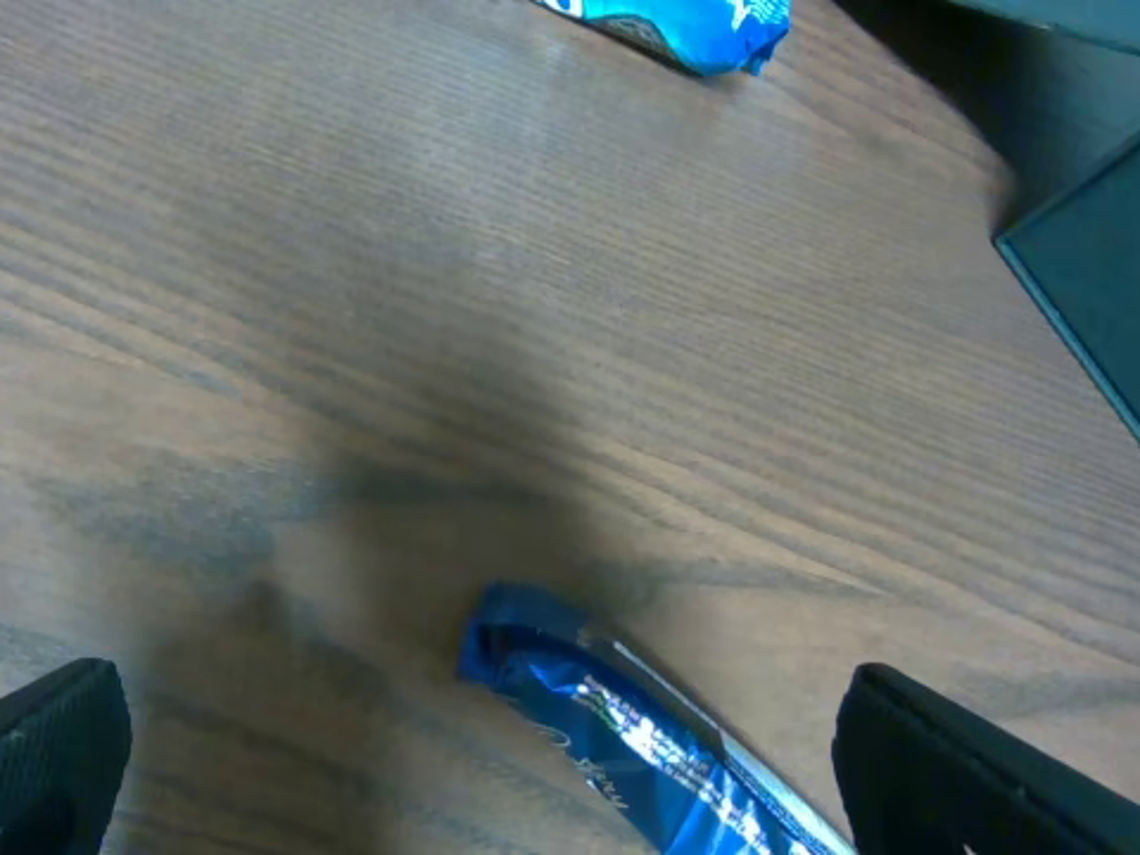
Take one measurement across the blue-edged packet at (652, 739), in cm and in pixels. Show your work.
Actual size ≈ 3.2 cm
Edges: (603, 797), (687, 701)
Size in pixels = √((687 − 603)² + (797 − 701)²) = 128 px
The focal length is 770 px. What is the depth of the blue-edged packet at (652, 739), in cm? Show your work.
Depth = focal length × actual size ÷ size in pixels = 770 × 3.2 ÷ 128 = 19.2 cm
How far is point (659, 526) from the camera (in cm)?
22.1
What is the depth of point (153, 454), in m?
0.195
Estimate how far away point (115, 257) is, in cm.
21.2
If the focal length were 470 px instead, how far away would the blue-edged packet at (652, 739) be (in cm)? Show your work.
Depth = focal length × actual size ÷ size in pixels = 470 × 3.2 ÷ 128 = 11.8 cm
